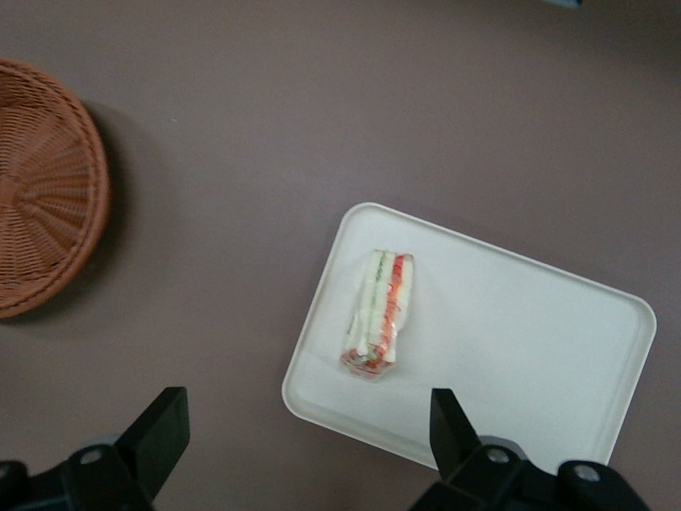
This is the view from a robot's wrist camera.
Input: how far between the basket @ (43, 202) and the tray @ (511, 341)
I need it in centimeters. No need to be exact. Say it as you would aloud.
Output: fifty-eight centimetres
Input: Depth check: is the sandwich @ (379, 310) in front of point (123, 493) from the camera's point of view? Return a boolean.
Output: false
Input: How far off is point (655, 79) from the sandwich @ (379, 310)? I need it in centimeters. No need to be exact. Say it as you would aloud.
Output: forty-two centimetres
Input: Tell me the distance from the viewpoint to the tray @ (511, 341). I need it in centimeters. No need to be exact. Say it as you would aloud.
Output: forty-eight centimetres
